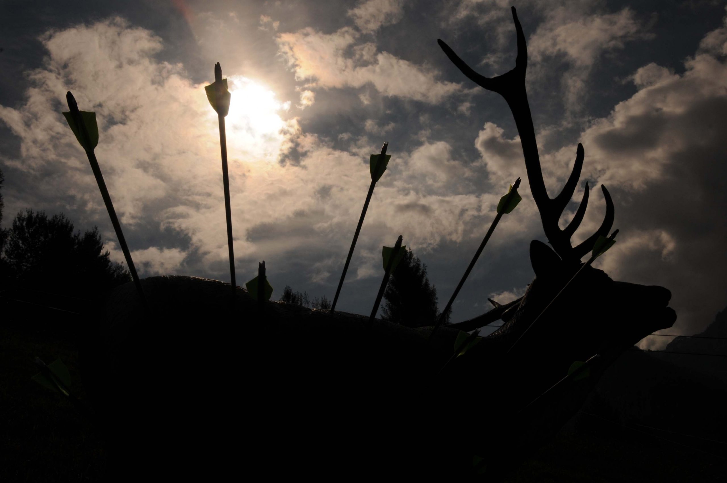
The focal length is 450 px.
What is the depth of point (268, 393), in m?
1.22
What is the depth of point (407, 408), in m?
1.30
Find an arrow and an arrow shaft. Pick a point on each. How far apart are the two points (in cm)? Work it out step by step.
Arrow: pixel (222, 110), depth: about 108.1 cm
Arrow shaft: pixel (105, 195), depth: about 108.4 cm
Offset in the image plane: about 34.5 cm
Depth offset = 108.4 - 108.1 = 0.3 cm
Straight-line distance = sqrt(offset in the image plane^2 + depth offset^2) = sqrt(34.5^2 + 0.3^2) = 34.5 cm
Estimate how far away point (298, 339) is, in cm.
128.6
